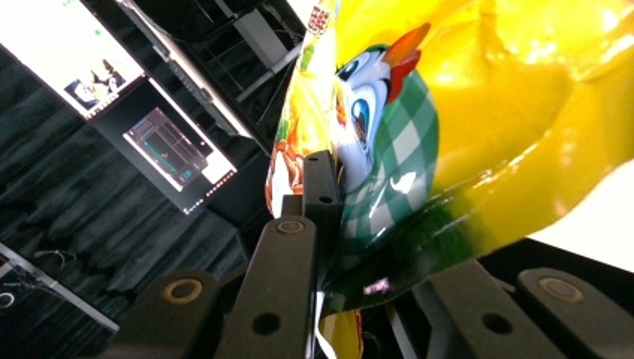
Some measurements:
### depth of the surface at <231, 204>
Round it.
Around 71 inches.

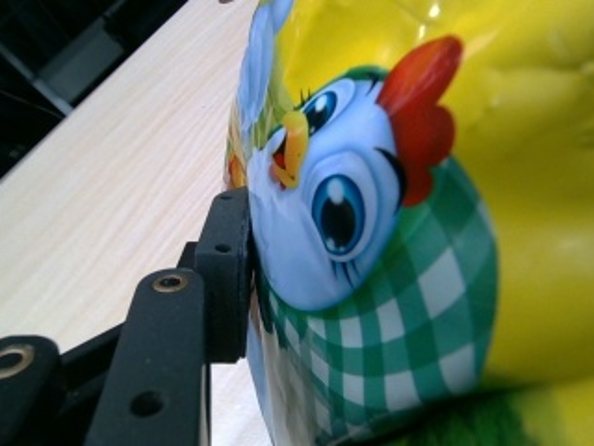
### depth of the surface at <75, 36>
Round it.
Around 68 inches.

